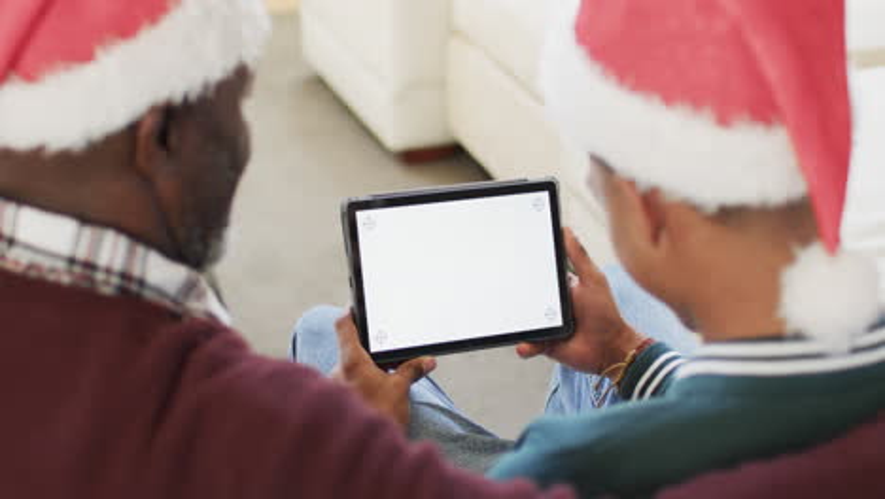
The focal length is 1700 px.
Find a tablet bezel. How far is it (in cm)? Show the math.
Location: (449, 197)
Opposite edges: (348, 263), (564, 261)
Apparent size = sqrt((564 - 348)^2 + (263 - 261)^2) = 216 px
True size ≈ 24.0 cm
Depth = focal length * true size / apparent size = 1700 * 24.0 / 216 = 188.9 cm
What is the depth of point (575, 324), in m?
1.90
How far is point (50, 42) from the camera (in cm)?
143.8
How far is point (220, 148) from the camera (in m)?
1.51
